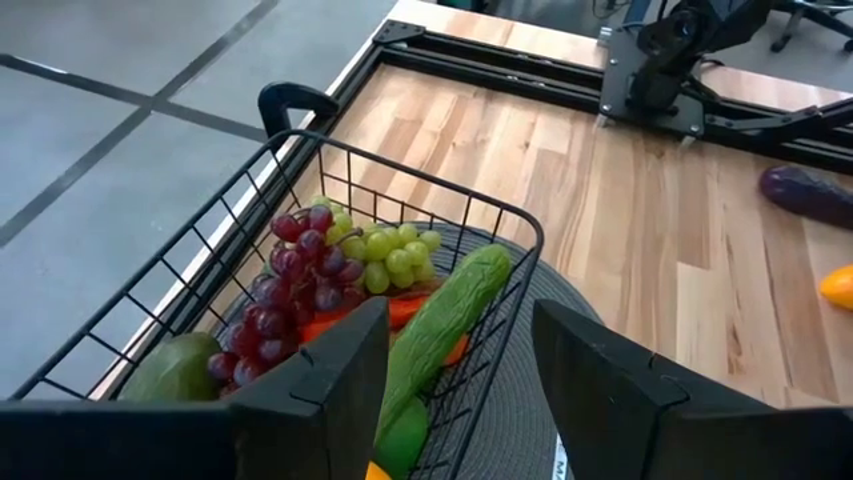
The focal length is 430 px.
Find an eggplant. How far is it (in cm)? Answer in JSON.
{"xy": [807, 194], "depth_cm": 44.5}
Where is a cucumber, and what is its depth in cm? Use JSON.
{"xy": [447, 320], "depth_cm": 28.3}
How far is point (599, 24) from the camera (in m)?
2.216
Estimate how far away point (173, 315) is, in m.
0.364
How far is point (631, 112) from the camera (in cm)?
52.7
